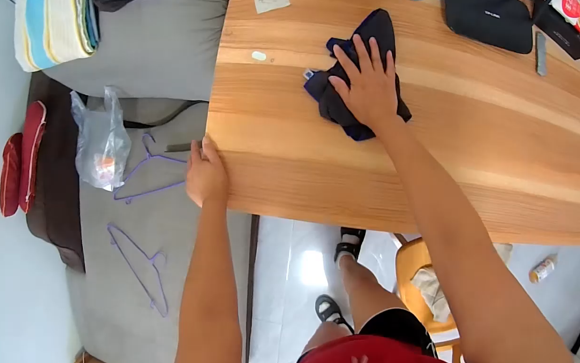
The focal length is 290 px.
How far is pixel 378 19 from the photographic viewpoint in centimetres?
47.5

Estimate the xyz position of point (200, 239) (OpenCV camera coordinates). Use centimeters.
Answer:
(-13.8, 8.8, 42.7)

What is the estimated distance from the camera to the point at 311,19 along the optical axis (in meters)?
0.49

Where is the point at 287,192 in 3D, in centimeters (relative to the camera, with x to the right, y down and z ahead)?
(-0.4, 1.9, 52.3)

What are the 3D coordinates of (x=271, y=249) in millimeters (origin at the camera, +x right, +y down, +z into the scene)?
(-88, 312, 1312)

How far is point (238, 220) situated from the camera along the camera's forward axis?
86.9cm

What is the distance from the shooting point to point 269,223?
130.3 cm

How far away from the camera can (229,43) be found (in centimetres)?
52.0

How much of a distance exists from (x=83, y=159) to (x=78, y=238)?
378mm

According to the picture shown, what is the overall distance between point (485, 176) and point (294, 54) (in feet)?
1.44

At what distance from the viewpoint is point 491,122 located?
1.530 feet

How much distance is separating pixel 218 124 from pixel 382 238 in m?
0.95

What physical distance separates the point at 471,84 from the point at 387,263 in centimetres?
98.2

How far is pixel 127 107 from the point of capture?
967 millimetres

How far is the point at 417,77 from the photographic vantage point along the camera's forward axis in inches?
18.90

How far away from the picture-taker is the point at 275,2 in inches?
19.59

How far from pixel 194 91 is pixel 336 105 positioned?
43.5 cm

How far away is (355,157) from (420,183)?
0.16 metres
